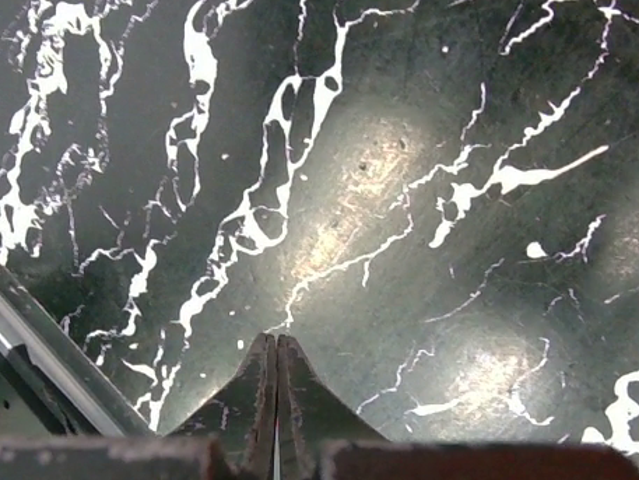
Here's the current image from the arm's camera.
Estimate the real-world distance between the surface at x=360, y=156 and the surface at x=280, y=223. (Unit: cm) 4.5 cm.
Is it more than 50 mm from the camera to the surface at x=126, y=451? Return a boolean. False
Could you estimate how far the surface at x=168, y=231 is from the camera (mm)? 260 mm.
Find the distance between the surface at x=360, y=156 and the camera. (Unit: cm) 21.5 cm.
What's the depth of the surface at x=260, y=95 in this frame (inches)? 9.0 in.
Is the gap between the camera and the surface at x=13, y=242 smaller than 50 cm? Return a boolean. True
